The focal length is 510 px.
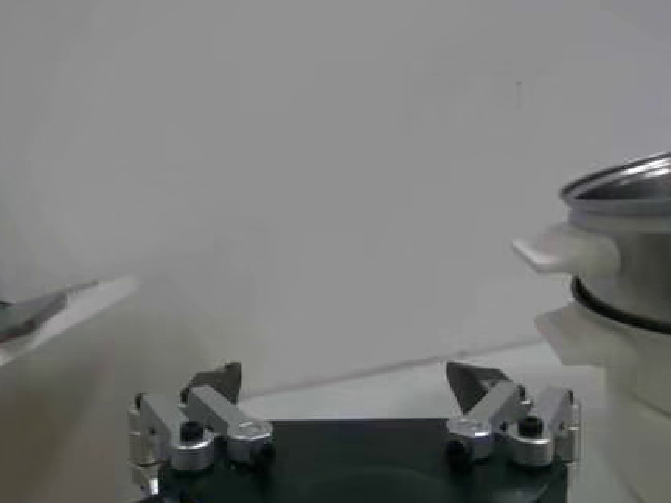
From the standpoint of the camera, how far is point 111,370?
72.6 cm

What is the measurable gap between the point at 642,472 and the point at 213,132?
0.566 m

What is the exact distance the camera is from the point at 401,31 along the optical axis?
0.616 meters

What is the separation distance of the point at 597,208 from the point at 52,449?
31.80 inches

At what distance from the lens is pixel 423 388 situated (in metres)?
0.615

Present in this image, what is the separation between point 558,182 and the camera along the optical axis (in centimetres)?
63.2

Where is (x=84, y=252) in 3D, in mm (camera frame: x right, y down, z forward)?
(-352, 1, 700)

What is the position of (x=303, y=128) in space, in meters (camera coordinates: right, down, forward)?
(-0.041, -0.156, 0.646)

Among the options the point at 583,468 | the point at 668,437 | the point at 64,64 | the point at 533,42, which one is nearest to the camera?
the point at 668,437

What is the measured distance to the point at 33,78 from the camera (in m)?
0.667

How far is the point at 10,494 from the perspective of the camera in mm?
775

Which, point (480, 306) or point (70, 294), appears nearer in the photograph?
point (70, 294)

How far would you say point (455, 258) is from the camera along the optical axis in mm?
659

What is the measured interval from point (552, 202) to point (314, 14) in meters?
0.372

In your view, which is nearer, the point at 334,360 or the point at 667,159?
the point at 667,159

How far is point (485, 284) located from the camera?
66.2 cm

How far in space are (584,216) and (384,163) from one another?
13.68 inches

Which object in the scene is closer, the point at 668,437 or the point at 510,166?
the point at 668,437

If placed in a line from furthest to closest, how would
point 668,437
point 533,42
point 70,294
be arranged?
point 533,42, point 70,294, point 668,437

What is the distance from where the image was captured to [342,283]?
0.677 metres

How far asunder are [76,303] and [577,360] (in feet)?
1.492

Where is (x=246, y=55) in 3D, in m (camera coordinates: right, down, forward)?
(-0.113, -0.247, 0.637)

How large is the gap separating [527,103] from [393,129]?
161 mm
